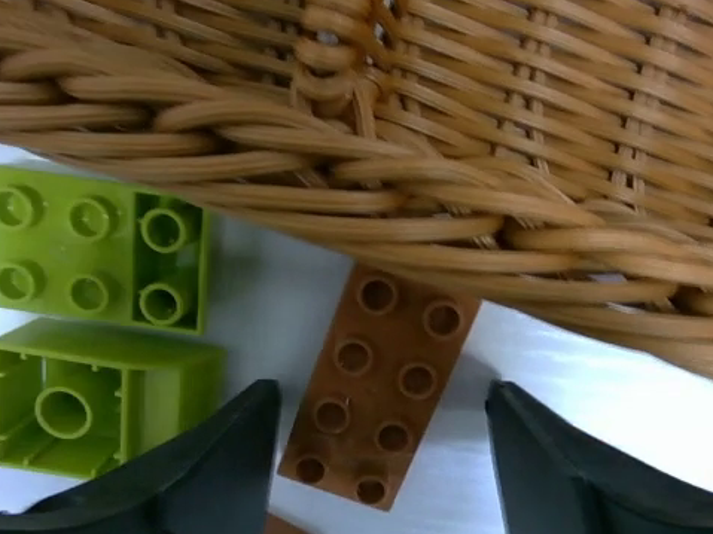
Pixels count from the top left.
[request] I wonder if point [76, 351] is further away from the camera than point [185, 518]. Write 1 for yes and 0 for no.
[reply] 1
[request] I wonder if point [435, 383] is further away from the camera than point [676, 275]. Write 1 for yes and 0 for no.
[reply] 1
[request] I wonder if point [407, 261] is further away from the camera than point [678, 469]. Write 1 for yes and 0 for no.
[reply] 0
[request] Tell me the distance from the viewpoint to point [631, 314]. A rough figure will do.
[reply] 80 mm
